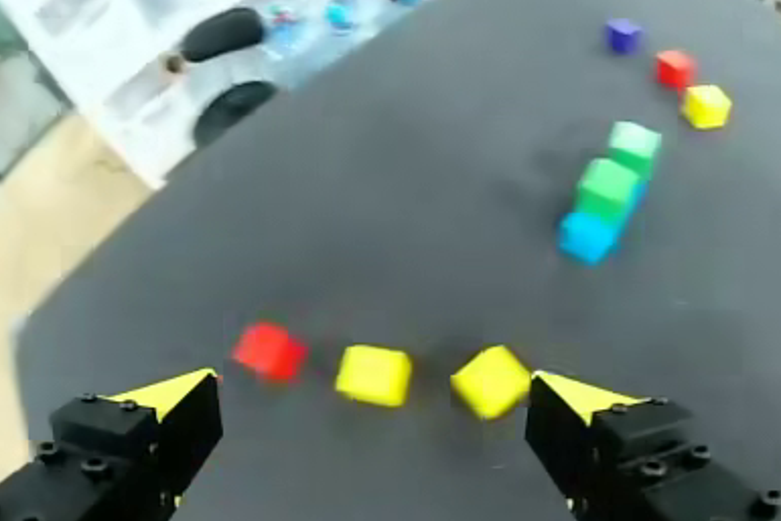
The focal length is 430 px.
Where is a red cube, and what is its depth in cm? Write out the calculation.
Position in the image: (268, 353)
Endpoints: (242, 332), (299, 372)
Apparent size = sqrt((299 - 242)**2 + (372 - 332)**2) = 70 px
Physical size ~ 4.9 cm
Depth = focal length * physical size / apparent size = 430 * 4.9 / 70 = 30.1 cm
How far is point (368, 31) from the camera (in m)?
1.266
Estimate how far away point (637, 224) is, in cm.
28.9
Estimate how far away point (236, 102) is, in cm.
123.4
